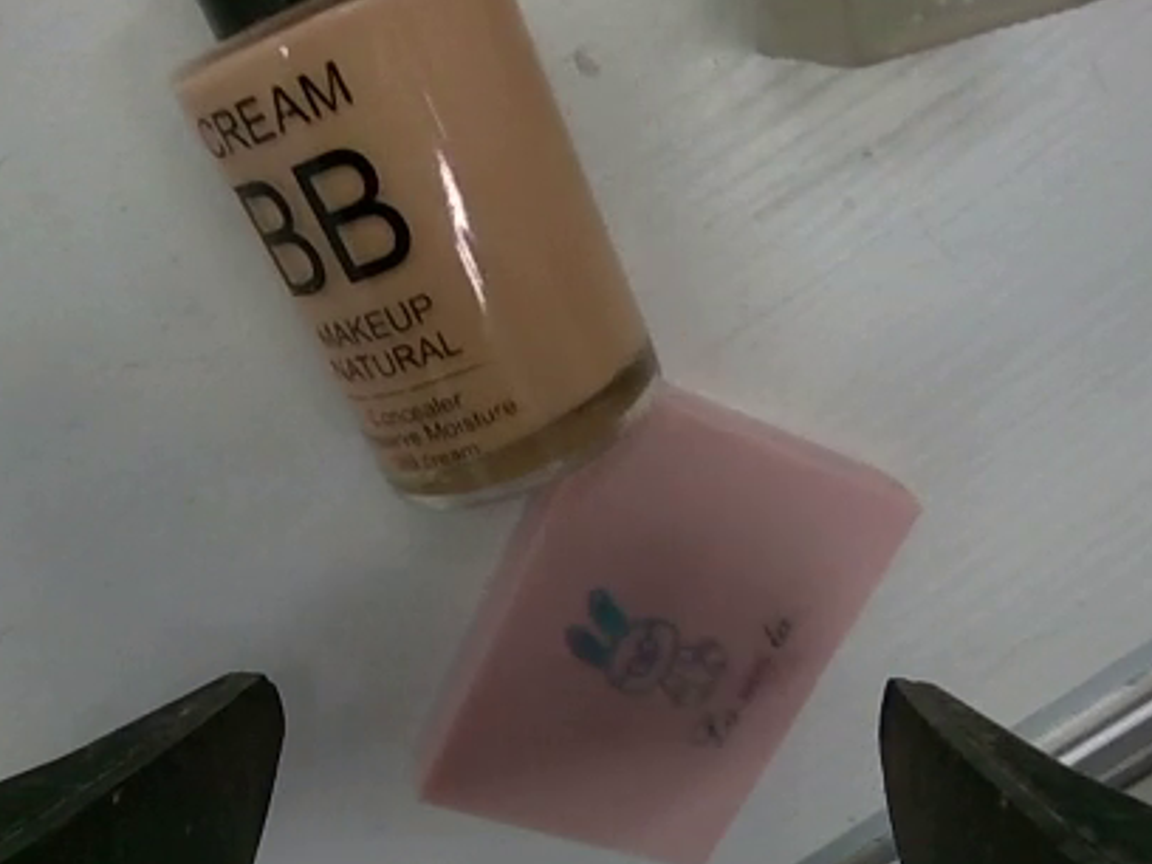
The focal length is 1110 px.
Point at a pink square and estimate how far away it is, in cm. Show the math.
Pixel: (676, 597)
Edge pixels: (539, 829), (772, 429)
Span in pixels = sqrt((772 - 539)^2 + (829 - 429)^2) = 463 px
True span: about 7.2 cm
Depth = focal length * true span / span in pixels = 1110 * 7.2 / 463 = 17.3 cm
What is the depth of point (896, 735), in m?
0.14
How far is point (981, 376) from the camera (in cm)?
16.5
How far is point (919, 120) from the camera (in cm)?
14.6
